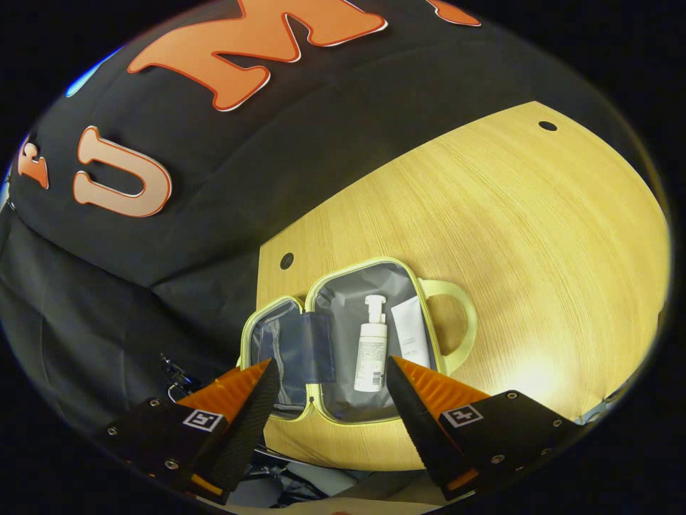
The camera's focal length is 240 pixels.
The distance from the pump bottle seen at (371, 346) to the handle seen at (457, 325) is 14.7 cm.
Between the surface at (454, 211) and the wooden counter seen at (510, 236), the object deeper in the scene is the surface at (454, 211).
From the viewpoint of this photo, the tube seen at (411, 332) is 31.5 cm away.
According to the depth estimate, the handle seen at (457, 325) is 32.5 cm from the camera.
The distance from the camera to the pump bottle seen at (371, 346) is 34.1 cm.
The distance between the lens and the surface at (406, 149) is 49.8 cm.
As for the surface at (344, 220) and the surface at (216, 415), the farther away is the surface at (344, 220).
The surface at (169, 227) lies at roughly 45.5 cm from the camera.
